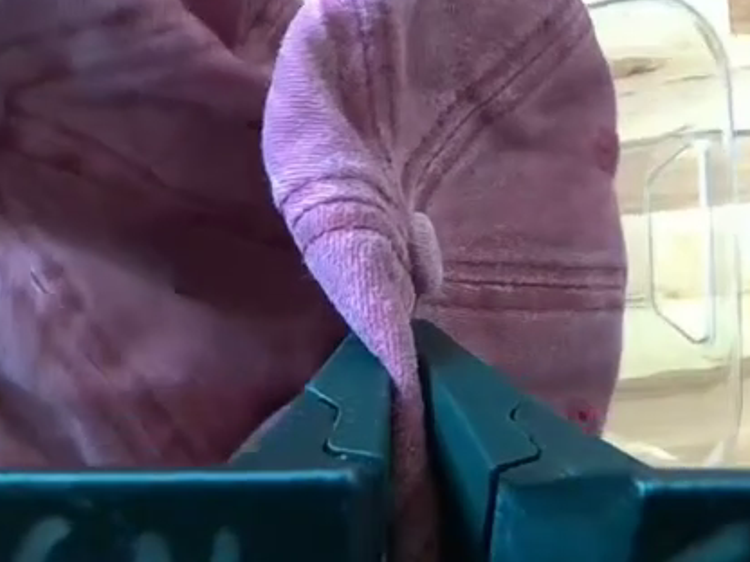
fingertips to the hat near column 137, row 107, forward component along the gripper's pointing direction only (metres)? 0.036
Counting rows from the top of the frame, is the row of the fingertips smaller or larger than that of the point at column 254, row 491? smaller
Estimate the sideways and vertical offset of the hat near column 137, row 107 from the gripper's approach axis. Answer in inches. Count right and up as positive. -2.3, 1.6
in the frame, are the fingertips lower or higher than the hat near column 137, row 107 lower
